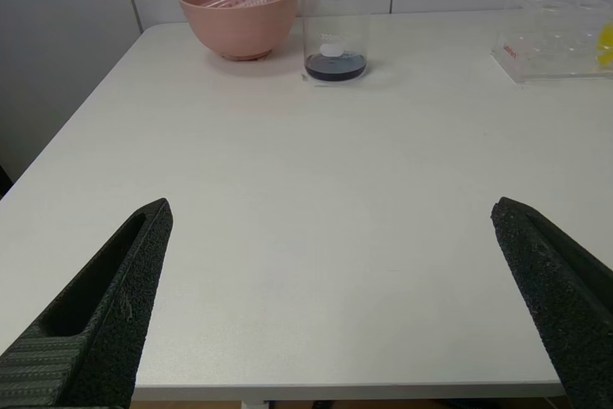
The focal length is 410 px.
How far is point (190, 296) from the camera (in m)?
0.26
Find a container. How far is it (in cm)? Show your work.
Location: (335, 19)
Edge pixels: (303, 40), (368, 40)
Size in the image = 368 - 303 = 65 px
Actual size ~ 7.1 cm
Depth = focal length * actual size / size in the image = 410 * 7.1 / 65 = 44.8 cm
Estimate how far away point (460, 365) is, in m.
0.22
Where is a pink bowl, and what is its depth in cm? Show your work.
Location: (241, 32)
Edge pixels: (192, 30), (289, 30)
Size in the image = 289 - 192 = 97 px
Actual size ~ 11.8 cm
Depth = focal length * actual size / size in the image = 410 * 11.8 / 97 = 49.9 cm
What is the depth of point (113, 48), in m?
0.68
